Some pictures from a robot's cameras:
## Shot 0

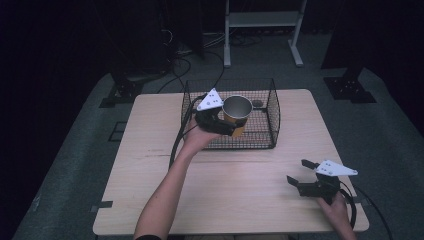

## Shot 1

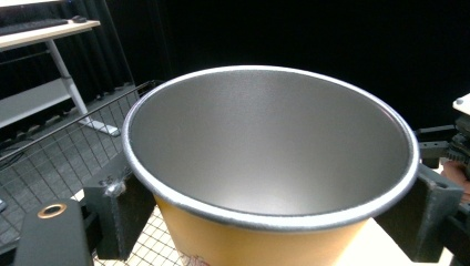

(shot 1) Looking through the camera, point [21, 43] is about 115.3 cm away.
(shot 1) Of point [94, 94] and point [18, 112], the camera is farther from point [94, 94].
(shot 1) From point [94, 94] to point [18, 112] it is 70.2 cm.
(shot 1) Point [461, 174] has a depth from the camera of 29.1 cm.
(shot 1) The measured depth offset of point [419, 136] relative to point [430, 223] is 23.3 cm.
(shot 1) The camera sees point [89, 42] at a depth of 201.2 cm.
